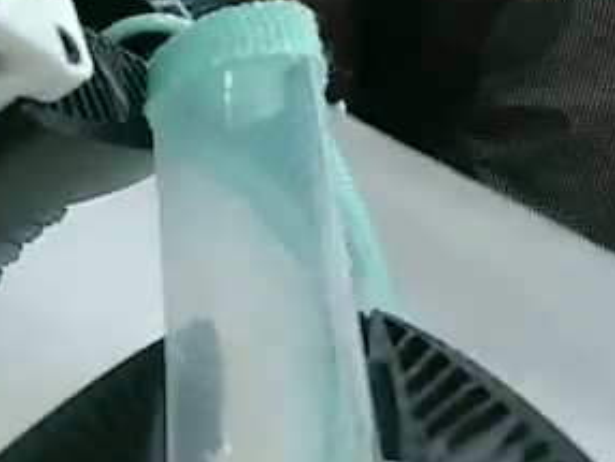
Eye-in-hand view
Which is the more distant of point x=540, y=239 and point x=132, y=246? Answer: point x=540, y=239
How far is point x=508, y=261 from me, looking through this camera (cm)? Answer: 60.5
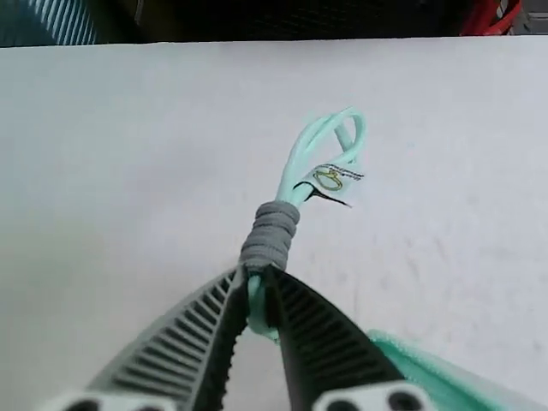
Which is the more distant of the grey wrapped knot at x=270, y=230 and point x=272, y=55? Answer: point x=272, y=55
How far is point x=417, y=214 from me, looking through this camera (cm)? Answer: 33.6
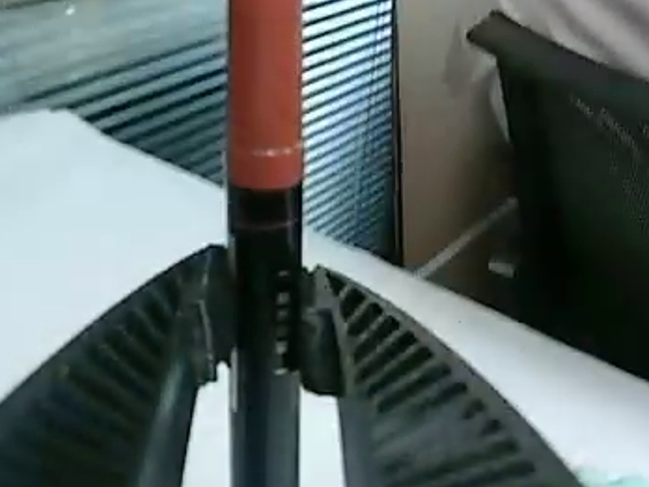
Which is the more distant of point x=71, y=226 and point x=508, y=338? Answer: point x=71, y=226
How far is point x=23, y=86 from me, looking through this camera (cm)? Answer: 83.8
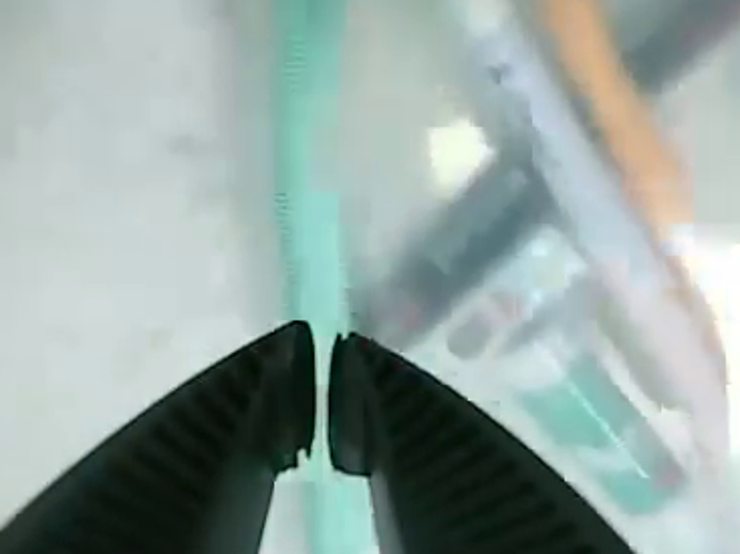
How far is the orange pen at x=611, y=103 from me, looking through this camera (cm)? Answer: 21.5
